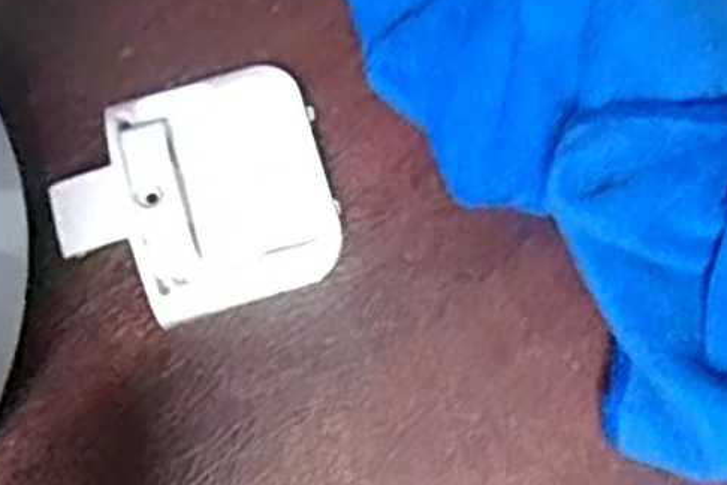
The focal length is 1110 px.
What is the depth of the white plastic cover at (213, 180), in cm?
33.4
